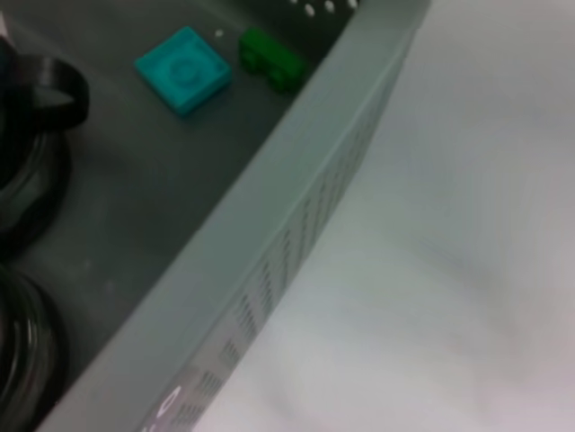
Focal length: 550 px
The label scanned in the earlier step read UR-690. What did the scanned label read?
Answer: UR-690
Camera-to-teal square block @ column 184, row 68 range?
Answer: 10.1 in
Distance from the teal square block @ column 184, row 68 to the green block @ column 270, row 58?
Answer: 1.6 in
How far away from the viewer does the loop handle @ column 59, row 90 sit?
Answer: 6.6 in
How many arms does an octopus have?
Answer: Eight
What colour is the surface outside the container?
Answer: White
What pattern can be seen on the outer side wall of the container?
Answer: Rows of small slots
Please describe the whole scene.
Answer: A grey plastic container with holes in its sides sits on a white surface. Inside it are a teal square piece and a small green block. At the left edge are some dark, rounded, shiny objects, one with a black loop.
